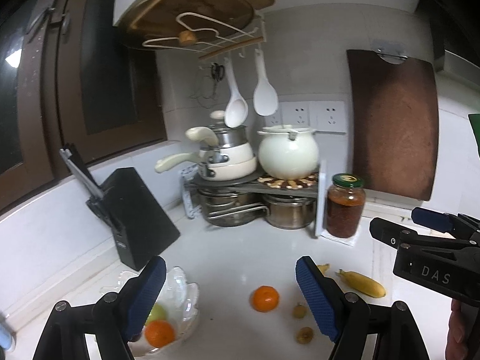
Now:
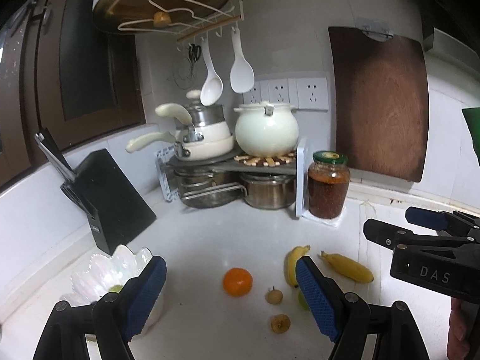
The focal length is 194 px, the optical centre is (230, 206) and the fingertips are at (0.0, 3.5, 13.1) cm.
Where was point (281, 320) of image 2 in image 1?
[306, 332]
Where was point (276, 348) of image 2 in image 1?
[301, 357]
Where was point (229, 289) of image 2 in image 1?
[257, 305]
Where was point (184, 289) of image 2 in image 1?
[214, 305]
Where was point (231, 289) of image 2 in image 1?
[259, 305]
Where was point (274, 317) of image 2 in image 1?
[300, 329]
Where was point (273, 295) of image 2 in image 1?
[298, 310]
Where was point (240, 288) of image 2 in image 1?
[268, 305]
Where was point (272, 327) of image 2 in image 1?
[298, 338]
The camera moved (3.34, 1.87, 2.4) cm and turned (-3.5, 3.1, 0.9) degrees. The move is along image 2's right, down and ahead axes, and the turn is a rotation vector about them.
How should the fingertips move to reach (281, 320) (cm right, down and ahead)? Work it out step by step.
Match in image 1: (306, 332)
Lens distortion: too large to triangulate
Estimated depth ≈ 21.2 cm
Right of the camera ≈ 6.5 cm
Down from the camera ≈ 14.6 cm
From the fingertips = (right, down, depth) − fingertips = (6.5, 14.6, 21.2) − (0.0, 3.5, 13.1) = (6.5, 11.1, 8.1) cm
Between the fingers? no
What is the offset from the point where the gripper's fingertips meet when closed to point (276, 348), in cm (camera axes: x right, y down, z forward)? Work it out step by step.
Match in image 1: (301, 357)
Lens distortion: too large to triangulate
Estimated depth ≈ 19.6 cm
Right of the camera ≈ 5.9 cm
Down from the camera ≈ 18.2 cm
From the fingertips = (right, down, depth) − fingertips = (5.9, 18.2, 19.6) − (0.0, 3.5, 13.1) = (5.9, 14.7, 6.5) cm
Between the fingers? no
